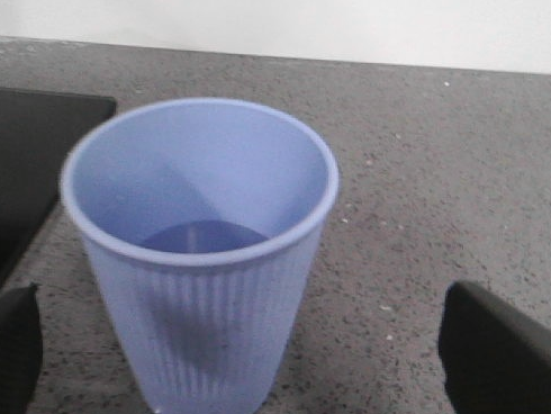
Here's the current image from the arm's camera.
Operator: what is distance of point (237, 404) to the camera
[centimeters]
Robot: 20.2 cm.
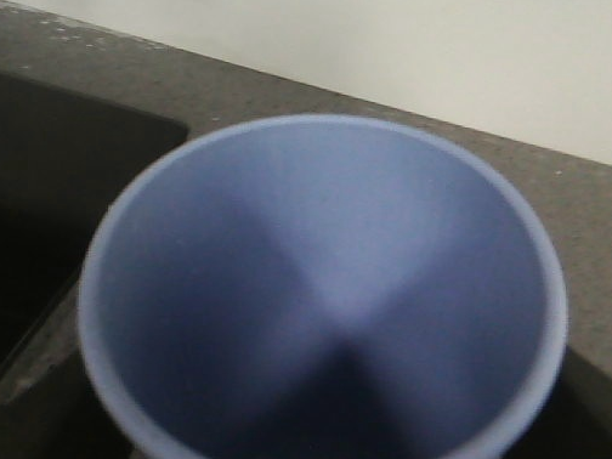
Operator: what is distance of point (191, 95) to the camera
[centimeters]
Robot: 41.0 cm.
